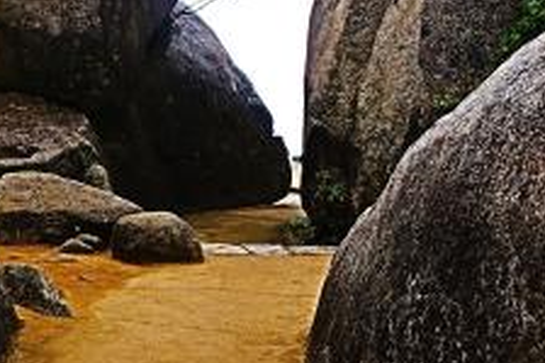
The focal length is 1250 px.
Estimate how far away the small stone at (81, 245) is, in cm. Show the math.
Edges: (60, 244), (103, 245)
Real span ≈ 26.2 cm
Span in the image = √((103 - 60)² + (245 - 244)²) = 43 px
Depth = focal length · real span / span in the image = 1250 · 26.2 / 43 = 761.6 cm
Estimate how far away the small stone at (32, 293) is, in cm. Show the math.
Edges: (6, 263), (54, 317)
Real span ≈ 32.9 cm
Span in the image = √((54 - 6)² + (317 - 263)²) = 72 px
Depth = focal length · real span / span in the image = 1250 · 32.9 / 72 = 571.2 cm
